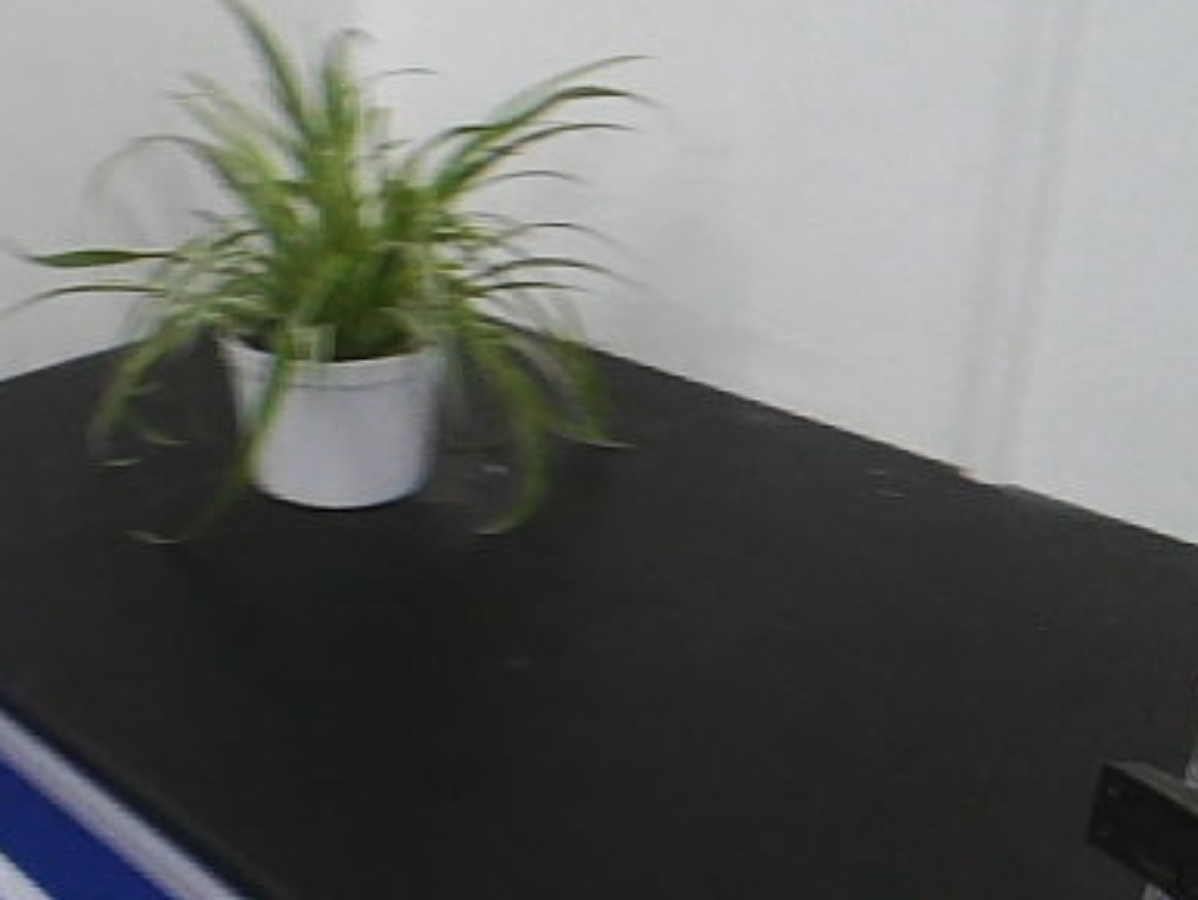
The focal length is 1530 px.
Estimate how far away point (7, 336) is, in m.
1.419
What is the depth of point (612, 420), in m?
1.351
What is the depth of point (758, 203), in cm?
129.7
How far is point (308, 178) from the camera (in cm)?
114.4
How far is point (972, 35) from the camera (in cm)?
113.5
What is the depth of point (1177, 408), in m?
1.109
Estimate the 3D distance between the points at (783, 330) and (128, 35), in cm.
66.1
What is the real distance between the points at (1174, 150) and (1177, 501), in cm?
25.7
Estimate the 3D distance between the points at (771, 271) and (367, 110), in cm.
49.8
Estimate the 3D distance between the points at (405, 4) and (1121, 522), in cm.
82.9
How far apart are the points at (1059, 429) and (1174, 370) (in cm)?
10.0
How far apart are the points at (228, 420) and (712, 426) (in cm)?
46.4
